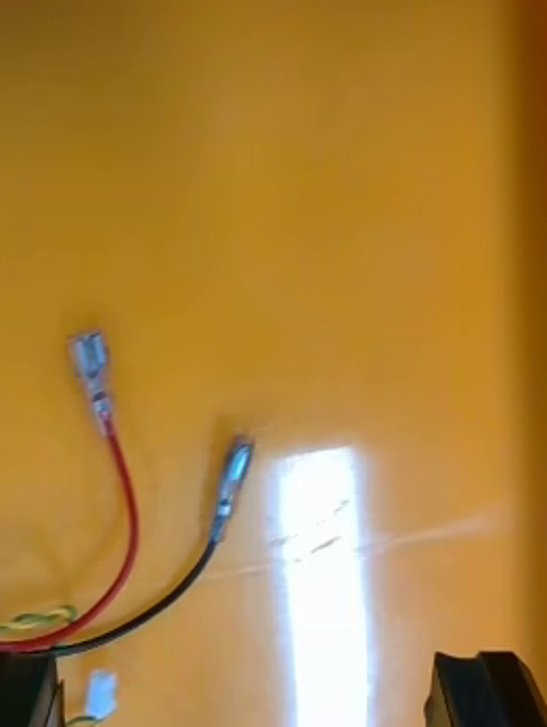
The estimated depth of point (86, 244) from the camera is 0.163m.
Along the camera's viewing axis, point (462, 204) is 0.178m out.
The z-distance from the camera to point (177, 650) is 0.190m.
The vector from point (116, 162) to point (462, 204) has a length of 0.074m.
